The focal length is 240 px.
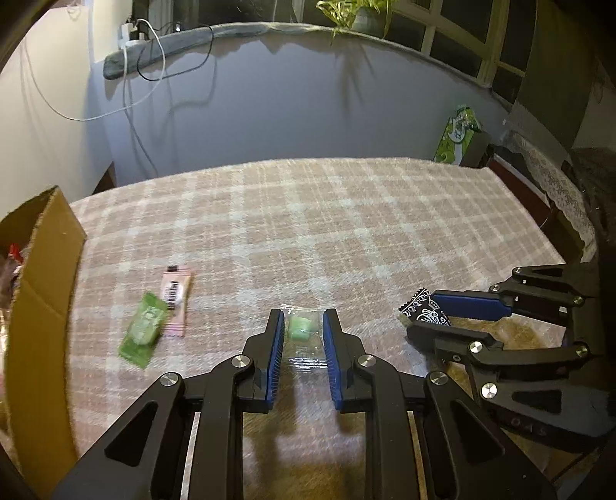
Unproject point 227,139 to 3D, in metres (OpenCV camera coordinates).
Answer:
(-0.212, -0.325, 0.581)

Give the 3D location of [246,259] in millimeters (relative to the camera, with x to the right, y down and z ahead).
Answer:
(-40, 3, 163)

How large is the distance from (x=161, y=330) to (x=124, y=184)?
0.70m

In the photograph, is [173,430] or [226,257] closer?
[173,430]

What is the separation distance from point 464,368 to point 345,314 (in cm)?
9.5

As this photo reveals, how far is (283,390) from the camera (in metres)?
0.11

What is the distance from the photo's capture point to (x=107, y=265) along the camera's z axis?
5.68 inches

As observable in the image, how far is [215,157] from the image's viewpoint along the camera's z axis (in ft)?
2.02

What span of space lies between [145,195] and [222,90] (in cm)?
45.1

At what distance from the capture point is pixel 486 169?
323 millimetres

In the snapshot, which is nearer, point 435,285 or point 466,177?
point 435,285

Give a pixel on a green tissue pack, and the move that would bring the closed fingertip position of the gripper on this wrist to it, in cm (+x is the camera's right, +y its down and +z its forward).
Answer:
(457, 134), offset (55.2, -46.6, 50.2)

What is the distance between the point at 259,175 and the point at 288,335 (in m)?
0.17

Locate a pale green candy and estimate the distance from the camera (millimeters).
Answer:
(299, 327), 123 millimeters

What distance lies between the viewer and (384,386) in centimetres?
6.4

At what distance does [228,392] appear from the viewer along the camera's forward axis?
0.201 feet

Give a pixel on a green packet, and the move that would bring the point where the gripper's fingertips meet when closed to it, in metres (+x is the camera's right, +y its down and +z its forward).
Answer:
(143, 330), offset (-0.099, 0.012, -0.014)

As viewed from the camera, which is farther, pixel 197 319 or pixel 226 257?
pixel 226 257

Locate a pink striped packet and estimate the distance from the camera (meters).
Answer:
(176,300), 0.133 meters

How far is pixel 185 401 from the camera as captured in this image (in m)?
0.06

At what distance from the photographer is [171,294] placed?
134 millimetres
